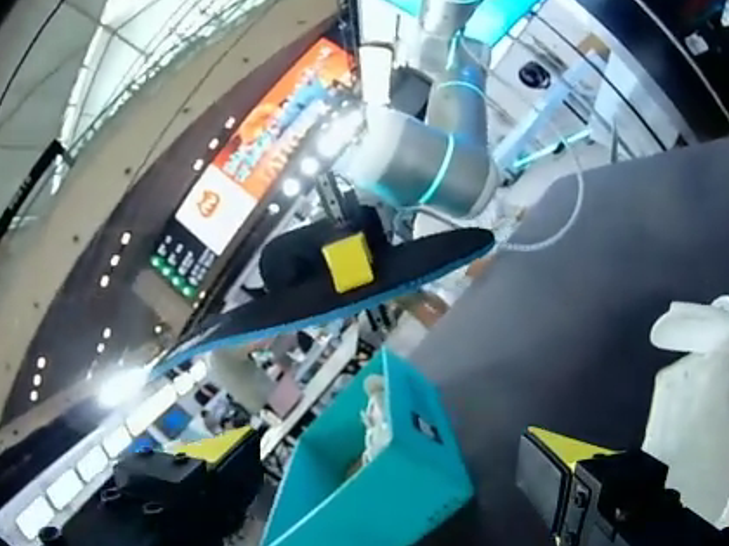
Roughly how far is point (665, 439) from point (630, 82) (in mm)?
2070

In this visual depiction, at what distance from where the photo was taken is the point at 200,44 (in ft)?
14.35

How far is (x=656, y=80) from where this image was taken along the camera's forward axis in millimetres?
1231

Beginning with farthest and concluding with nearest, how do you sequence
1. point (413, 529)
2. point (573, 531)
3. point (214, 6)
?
point (214, 6)
point (413, 529)
point (573, 531)

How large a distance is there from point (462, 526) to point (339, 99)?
6.83m

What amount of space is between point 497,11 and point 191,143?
5.84m

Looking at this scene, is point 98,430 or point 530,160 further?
point 98,430

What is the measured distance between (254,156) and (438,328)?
20.559 feet

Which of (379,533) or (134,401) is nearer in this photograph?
(379,533)

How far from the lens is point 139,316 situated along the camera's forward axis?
6.32 metres

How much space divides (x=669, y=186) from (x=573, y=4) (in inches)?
62.20

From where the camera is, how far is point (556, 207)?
811 mm

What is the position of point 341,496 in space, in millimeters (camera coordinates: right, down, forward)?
(-32, 264, 377)

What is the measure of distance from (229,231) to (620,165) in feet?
22.15

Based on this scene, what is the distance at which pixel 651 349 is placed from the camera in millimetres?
296

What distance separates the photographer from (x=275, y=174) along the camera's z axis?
643.9cm

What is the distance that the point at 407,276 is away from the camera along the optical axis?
186 millimetres

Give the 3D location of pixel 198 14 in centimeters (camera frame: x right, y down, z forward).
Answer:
(-246.6, -376.2, 394.7)

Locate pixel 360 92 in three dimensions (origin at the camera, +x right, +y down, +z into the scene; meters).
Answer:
(-0.126, -3.310, 6.168)

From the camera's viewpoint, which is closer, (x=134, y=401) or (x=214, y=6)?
(x=214, y=6)

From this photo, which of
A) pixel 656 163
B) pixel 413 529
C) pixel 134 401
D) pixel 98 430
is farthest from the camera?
pixel 134 401

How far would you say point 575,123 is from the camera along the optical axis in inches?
132.12

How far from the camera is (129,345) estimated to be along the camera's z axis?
6244mm
